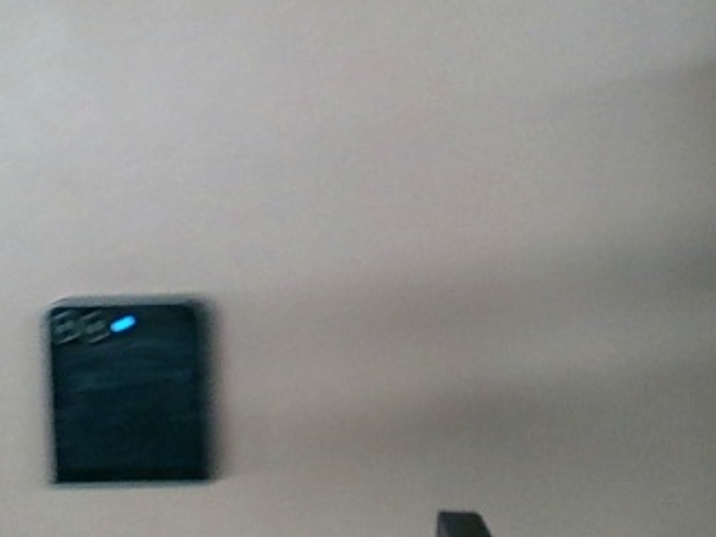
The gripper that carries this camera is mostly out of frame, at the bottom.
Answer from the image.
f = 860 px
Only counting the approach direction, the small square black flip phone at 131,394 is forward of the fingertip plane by 217 millimetres.
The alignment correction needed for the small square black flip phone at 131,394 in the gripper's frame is 40 millimetres to the left and 43 millimetres down.
